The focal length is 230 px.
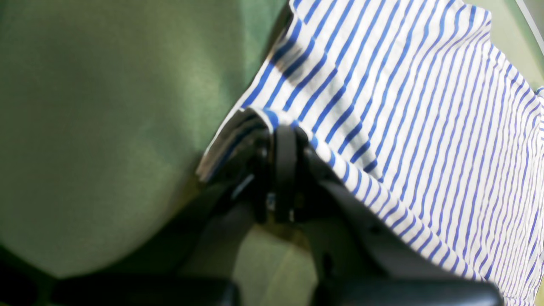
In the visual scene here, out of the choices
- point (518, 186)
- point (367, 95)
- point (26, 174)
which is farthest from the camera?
point (518, 186)

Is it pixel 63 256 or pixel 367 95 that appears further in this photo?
pixel 367 95

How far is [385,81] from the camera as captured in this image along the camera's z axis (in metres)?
0.261

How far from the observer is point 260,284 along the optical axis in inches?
7.50

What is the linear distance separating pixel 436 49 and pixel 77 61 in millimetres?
379

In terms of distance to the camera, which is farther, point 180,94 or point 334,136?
point 334,136

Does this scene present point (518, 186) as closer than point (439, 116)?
No

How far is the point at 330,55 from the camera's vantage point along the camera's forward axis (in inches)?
9.06

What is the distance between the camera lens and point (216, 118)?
18.6 cm

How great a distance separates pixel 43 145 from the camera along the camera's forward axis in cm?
14.3

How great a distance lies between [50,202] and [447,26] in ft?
1.492

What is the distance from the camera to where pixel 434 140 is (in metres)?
0.288

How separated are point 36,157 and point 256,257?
16.4cm

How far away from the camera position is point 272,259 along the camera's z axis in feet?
0.643

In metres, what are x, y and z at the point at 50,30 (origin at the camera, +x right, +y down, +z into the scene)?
(-0.149, -0.082, 0.149)

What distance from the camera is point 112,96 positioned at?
16.0cm

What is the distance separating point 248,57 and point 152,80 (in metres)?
0.079

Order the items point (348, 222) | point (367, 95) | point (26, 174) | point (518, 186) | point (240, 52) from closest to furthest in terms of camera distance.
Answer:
point (348, 222) → point (26, 174) → point (240, 52) → point (367, 95) → point (518, 186)

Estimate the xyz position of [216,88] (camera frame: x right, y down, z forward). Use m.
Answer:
(-0.048, -0.054, 0.188)

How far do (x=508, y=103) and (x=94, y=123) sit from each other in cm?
54.4

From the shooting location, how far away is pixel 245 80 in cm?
19.7

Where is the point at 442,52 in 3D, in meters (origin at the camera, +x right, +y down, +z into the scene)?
(0.220, -0.136, 0.302)

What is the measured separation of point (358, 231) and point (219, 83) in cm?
16.5
